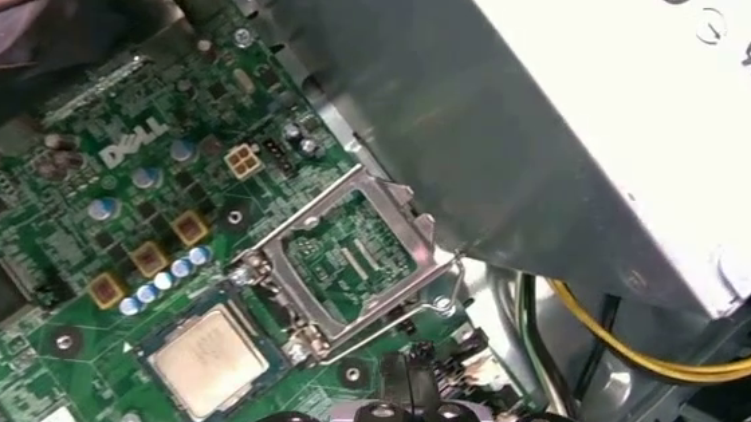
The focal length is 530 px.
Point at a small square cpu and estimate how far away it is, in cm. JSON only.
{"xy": [207, 359], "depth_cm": 19.2}
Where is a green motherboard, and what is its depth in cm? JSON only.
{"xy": [66, 240], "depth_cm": 19.5}
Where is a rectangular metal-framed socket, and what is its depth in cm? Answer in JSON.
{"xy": [349, 263], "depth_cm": 20.7}
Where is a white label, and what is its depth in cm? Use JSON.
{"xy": [575, 39], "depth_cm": 7.4}
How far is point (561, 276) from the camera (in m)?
0.12
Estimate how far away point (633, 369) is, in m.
0.23
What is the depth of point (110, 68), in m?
0.20
